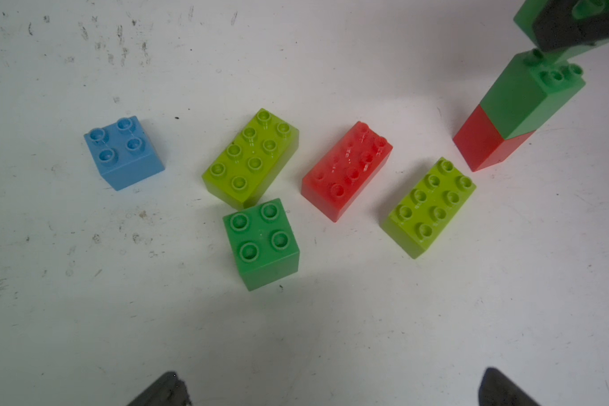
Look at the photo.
Compute the depth of the blue square brick seen at (123, 151) in camera coordinates.
Answer:
I'd say 183 mm.
Compute the depth of the lime oblong brick seen at (427, 207) in camera coordinates.
Answer:
I'd say 196 mm.
Compute the depth of the red oblong brick seen at (346, 170) in camera coordinates.
Answer:
I'd say 196 mm.
Compute the depth of the loose green square brick seen at (262, 245) in camera coordinates.
Answer:
I'd say 152 mm.
